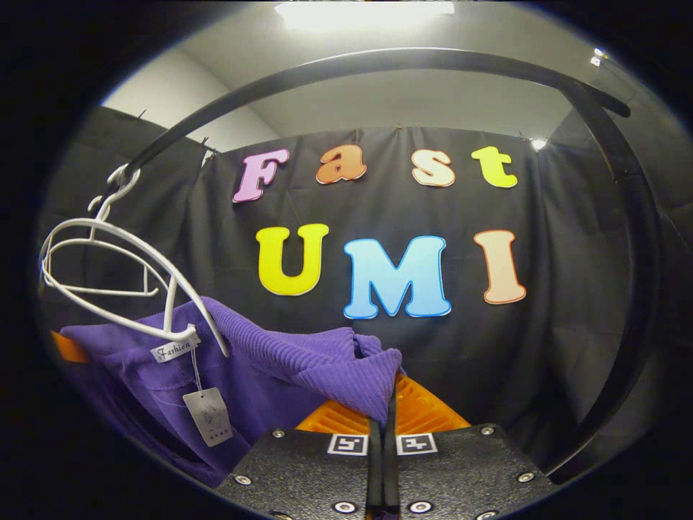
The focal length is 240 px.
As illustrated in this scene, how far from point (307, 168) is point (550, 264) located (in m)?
1.119

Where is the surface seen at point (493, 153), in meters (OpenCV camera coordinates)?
(0.642, -0.565, 0.788)

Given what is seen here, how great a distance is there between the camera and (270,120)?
2210mm

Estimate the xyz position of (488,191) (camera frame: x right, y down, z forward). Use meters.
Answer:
(0.545, -0.313, 0.746)

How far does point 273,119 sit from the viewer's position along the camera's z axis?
2.191 metres

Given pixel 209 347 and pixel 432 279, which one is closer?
pixel 209 347

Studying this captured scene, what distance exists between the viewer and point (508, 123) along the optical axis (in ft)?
5.978

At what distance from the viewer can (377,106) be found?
79.42 inches

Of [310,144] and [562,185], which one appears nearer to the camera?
[562,185]

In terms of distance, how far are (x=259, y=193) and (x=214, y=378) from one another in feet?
3.355

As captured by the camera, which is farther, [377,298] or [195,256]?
[195,256]

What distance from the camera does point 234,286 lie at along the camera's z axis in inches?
35.42

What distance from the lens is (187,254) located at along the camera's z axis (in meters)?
0.956

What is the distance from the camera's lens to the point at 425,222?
776mm

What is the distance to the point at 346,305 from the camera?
760mm

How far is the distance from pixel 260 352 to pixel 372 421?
8.5 centimetres

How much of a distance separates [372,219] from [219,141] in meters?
1.694

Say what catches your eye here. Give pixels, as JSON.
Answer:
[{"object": "collar label", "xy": [172, 352]}]
